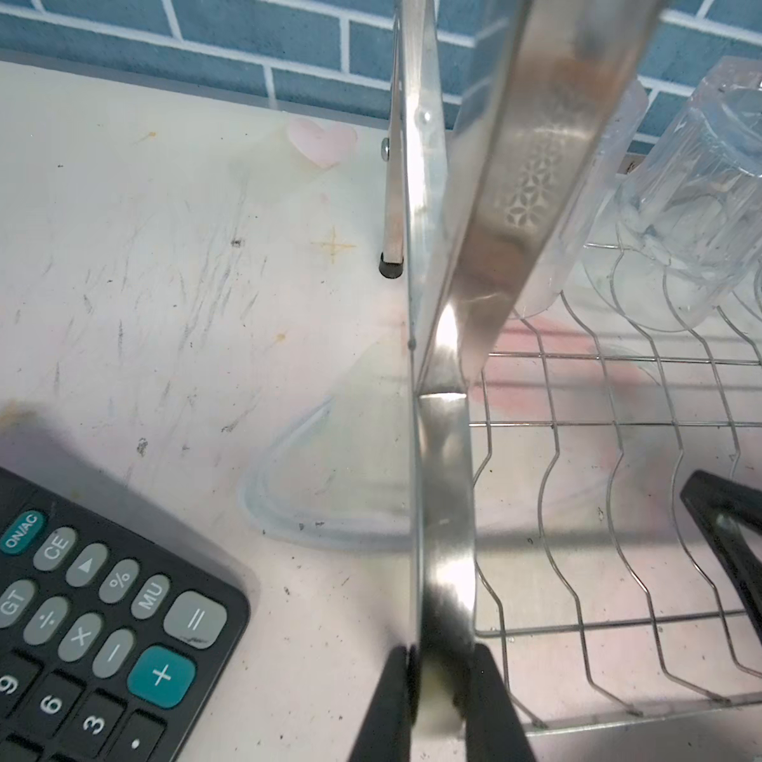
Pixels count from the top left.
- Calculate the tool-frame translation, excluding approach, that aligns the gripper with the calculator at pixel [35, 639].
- 15.6 centimetres left, then 5.9 centimetres down
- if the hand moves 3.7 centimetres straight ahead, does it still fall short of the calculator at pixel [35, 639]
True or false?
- true
